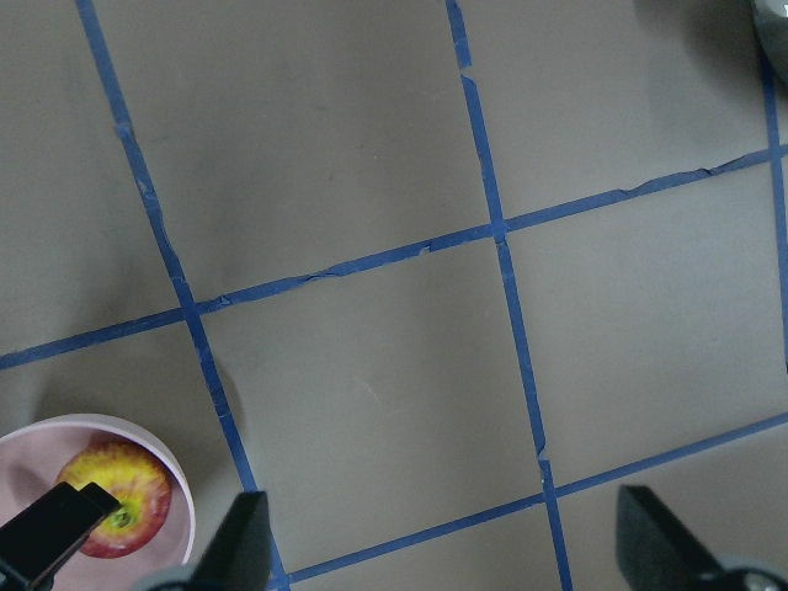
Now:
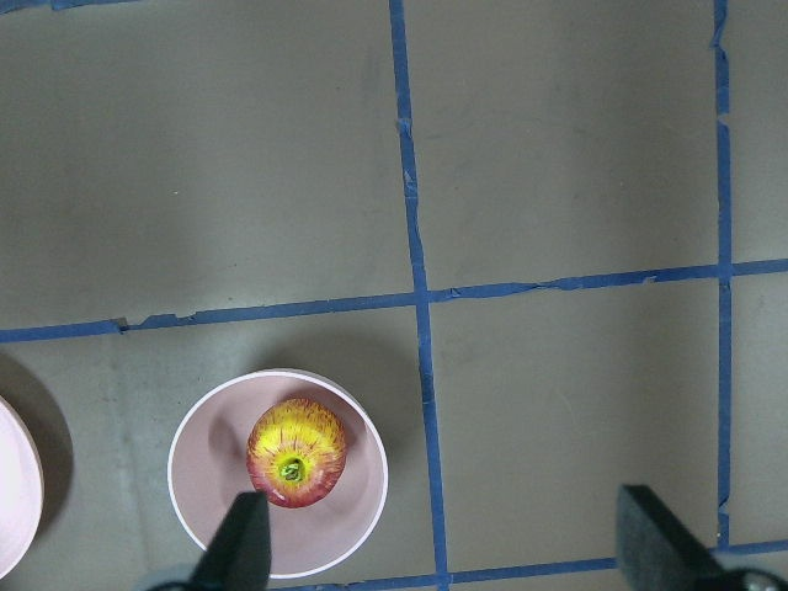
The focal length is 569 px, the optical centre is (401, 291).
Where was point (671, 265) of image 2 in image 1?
[444, 232]
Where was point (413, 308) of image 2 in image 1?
[183, 324]
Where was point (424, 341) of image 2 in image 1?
[204, 355]
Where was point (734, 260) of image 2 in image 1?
[505, 216]
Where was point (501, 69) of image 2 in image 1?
[219, 53]
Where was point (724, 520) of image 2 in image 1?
[545, 466]
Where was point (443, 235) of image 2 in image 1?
[198, 242]
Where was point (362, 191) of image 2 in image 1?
[95, 210]
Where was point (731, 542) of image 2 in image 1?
[557, 485]
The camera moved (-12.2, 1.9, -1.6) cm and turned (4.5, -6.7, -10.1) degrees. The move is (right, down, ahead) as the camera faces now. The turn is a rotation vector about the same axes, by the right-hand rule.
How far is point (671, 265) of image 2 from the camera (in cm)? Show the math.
Same point in image 1: (444, 232)
Lens distortion: small
Without the rotation = (444, 232) rotated by (-4.5, 6.7, 10.1) degrees = (517, 291)
Shift in x = 517 - 671 = -154 px
Pixels from centre = 517 - 401 = 116 px
Depth = (focal length * move right - pixels from centre * move ahead) / shift = (569 * (-12.2) - 116 * (-1.6)) / (-154) = (-6941.8 - (-185.6)) / (-154) = -6756.2 / (-154) = 43.9 cm
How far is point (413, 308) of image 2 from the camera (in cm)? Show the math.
Same point in image 1: (183, 324)
Lens distortion: small
Without the rotation = (183, 324) rotated by (-4.5, 6.7, 10.1) degrees = (249, 335)
Shift in x = 249 - 413 = -164 px
Pixels from centre = 249 - 401 = -152 px
Depth = (focal length * move right - pixels from centre * move ahead) / shift = (569 * (-12.2) - (-152) * (-1.6)) / (-164) = (-6941.8 - 243.2) / (-164) = -7185 / (-164) = 43.8 cm
